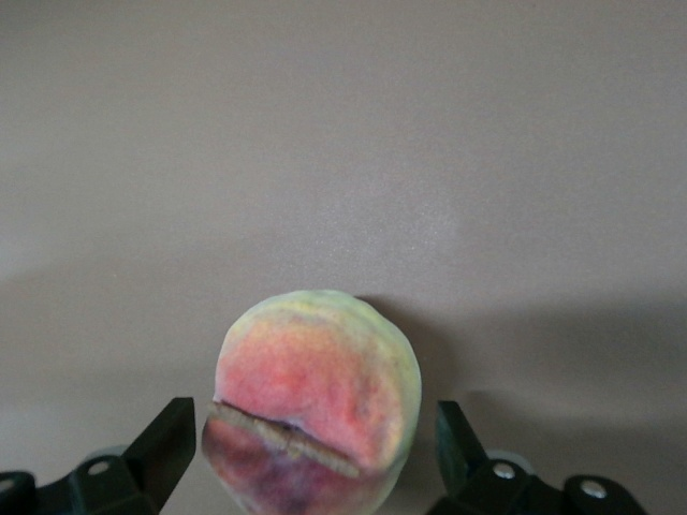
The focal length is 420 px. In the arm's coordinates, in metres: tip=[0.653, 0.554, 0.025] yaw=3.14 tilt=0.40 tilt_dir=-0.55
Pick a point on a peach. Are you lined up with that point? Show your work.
Peach: at (308, 431)
Spot straight below the gripper: (318, 410)
Gap right in the image ≈ 0.009 m, after correcting for the viewing angle (in raw pixels, the point is left of the landing spot)
Gap up in the image ≈ 0.001 m
Image right, in the arm's axes = (cos(yaw), sin(yaw)) = (cos(3.14), sin(3.14)) = (-1.000, 0.002)
Image up, in the arm's axes = (-sin(yaw), cos(yaw)) = (-0.002, -1.000)
Move = gap right · image right + gap up · image up = 0.009 · (-1.000, 0.002) + 0.001 · (-0.002, -1.000) = (-0.009, -0.001) m
New position = tip + move = (0.653, 0.554) + (-0.009, -0.001) = (0.644, 0.553) m
Distance to move = √((-0.009)² + (-0.001)²) = 0.009 m
Lined up (within 0.02 m)? 0.009 < 0.02, so yes
